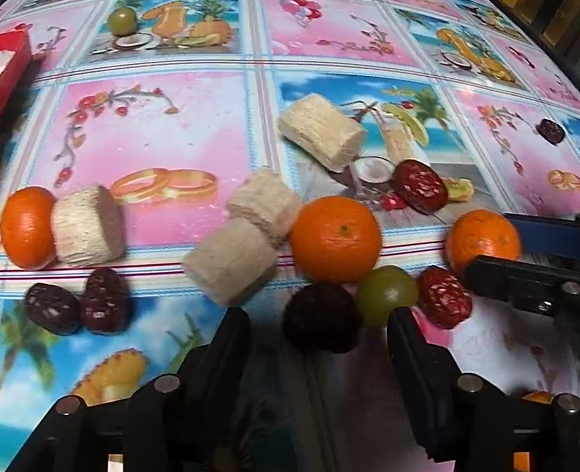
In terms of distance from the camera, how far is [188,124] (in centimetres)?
18.5

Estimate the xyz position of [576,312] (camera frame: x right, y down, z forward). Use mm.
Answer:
(97, 28, 89)

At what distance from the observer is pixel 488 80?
27.6 centimetres

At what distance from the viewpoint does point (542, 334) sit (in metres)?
0.146

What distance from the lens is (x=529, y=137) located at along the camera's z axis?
241mm

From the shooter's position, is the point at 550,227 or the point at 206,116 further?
the point at 206,116

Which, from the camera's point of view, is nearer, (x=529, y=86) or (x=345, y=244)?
(x=345, y=244)

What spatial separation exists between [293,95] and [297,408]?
176 mm

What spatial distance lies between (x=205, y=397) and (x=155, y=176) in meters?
0.118

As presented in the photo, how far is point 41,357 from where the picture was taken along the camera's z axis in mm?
110

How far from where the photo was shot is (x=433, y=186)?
0.543 ft

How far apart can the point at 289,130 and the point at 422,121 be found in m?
0.105

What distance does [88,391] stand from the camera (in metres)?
0.108

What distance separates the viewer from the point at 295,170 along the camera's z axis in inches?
7.00

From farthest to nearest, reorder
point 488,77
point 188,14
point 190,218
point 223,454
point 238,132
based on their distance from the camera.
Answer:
point 488,77 > point 188,14 > point 238,132 > point 190,218 > point 223,454

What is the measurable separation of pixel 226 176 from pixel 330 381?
0.106m

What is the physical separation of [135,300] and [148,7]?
0.275m

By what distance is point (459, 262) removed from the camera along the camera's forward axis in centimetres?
14.7

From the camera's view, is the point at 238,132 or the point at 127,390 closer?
the point at 127,390

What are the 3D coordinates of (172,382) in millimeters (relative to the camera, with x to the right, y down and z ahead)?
(-30, 37, 80)

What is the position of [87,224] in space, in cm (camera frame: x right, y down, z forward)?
(-7.6, -0.4, 11.6)

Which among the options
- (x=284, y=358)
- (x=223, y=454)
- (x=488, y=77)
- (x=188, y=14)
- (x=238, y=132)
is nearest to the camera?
(x=223, y=454)

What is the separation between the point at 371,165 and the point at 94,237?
0.473 ft
